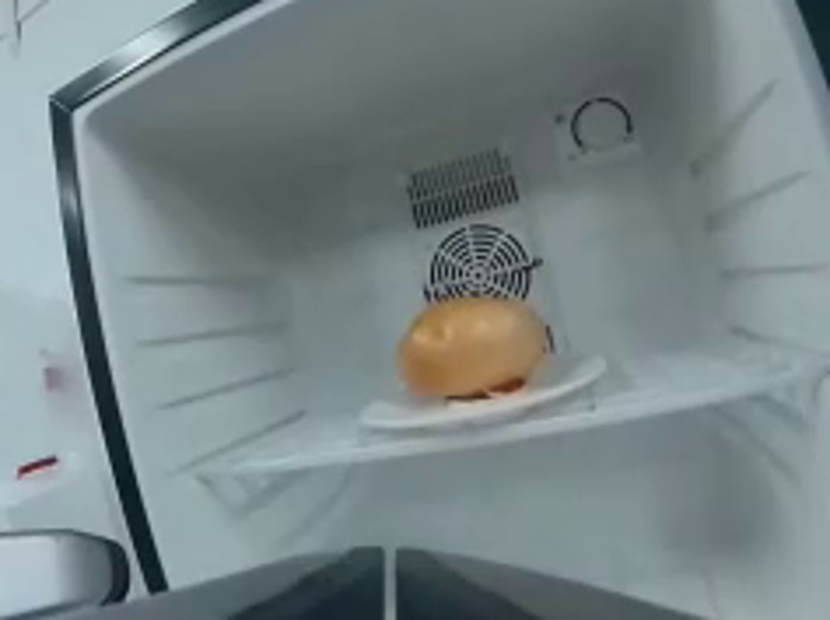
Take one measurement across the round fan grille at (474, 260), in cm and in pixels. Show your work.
Physical span ≈ 8.5 cm
Edge pixels: (432, 260), (537, 260)
Apparent span = 537 − 432 = 105 px
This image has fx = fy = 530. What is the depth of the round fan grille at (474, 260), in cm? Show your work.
Depth = focal length × physical span / apparent span = 530 × 8.5 / 105 = 42.9 cm
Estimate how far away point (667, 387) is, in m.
0.257
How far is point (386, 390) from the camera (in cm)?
45.4
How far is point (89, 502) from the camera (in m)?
1.163
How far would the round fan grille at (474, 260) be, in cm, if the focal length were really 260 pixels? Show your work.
Depth = focal length × physical span / apparent span = 260 × 8.5 / 105 = 21.0 cm
